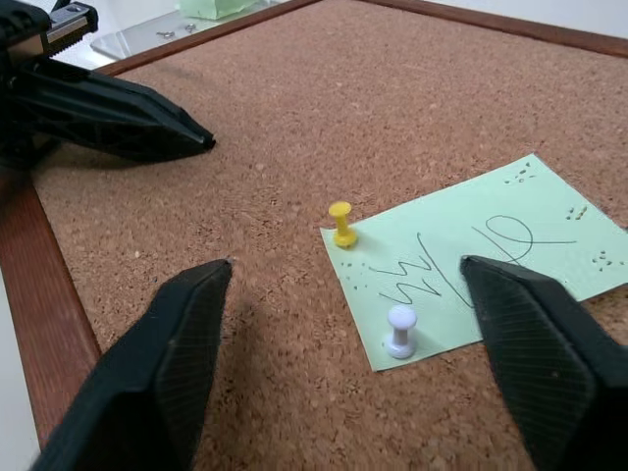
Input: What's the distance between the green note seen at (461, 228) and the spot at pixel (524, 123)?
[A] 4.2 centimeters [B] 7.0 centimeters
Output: [B] 7.0 centimeters
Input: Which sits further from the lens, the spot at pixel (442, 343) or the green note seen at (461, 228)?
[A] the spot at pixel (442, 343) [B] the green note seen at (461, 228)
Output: [B] the green note seen at (461, 228)
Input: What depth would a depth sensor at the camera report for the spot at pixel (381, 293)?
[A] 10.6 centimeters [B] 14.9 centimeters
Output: [A] 10.6 centimeters
